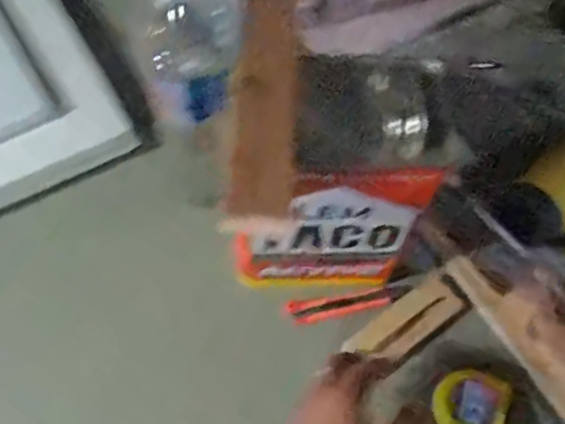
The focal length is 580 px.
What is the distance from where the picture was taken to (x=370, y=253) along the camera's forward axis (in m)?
0.554

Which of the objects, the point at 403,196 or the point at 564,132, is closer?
the point at 403,196

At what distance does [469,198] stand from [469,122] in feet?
0.319

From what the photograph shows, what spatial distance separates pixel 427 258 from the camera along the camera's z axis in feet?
2.068

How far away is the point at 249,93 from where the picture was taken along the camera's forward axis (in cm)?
44.6

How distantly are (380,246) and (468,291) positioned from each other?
13.8 cm

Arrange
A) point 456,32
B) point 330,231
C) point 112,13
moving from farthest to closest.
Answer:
point 112,13
point 456,32
point 330,231

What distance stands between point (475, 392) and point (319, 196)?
247 millimetres

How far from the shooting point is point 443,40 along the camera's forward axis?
32.28 inches

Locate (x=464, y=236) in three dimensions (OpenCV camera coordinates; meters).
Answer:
(0.199, 0.027, 0.638)

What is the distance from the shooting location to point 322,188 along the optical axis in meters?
0.452

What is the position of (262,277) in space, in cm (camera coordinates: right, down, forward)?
(-2.1, 6.9, 60.8)

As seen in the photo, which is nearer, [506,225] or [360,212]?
[360,212]

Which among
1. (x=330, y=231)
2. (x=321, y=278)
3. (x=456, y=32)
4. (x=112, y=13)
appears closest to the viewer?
(x=330, y=231)

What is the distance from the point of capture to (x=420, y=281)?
62.7cm

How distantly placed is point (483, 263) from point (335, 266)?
0.546ft

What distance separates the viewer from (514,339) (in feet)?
1.859

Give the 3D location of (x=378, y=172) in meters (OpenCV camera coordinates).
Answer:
(0.072, -0.030, 0.435)

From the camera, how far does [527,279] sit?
2.009 feet

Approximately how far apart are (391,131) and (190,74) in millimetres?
175

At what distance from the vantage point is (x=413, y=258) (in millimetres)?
632

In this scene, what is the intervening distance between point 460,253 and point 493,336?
0.307 ft

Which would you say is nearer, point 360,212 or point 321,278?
point 360,212
